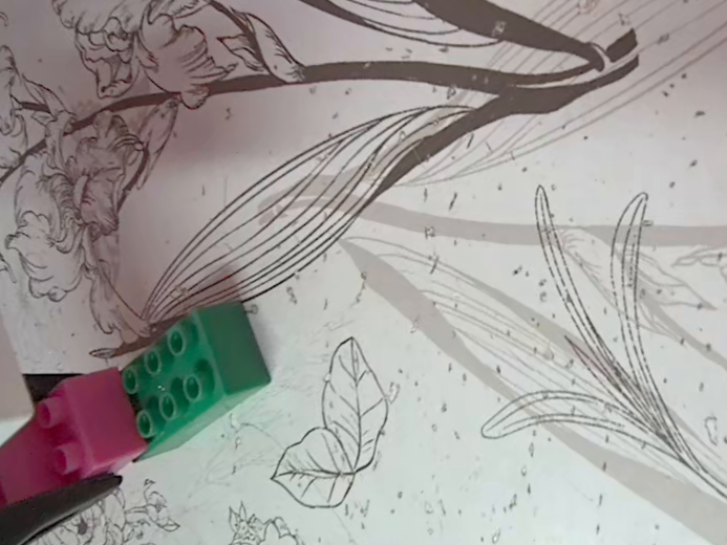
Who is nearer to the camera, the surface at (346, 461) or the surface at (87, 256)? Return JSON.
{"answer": "surface at (346, 461)"}
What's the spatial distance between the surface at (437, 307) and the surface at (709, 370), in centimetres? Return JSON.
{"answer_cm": 8.6}
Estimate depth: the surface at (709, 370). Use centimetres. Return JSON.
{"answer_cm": 16.5}
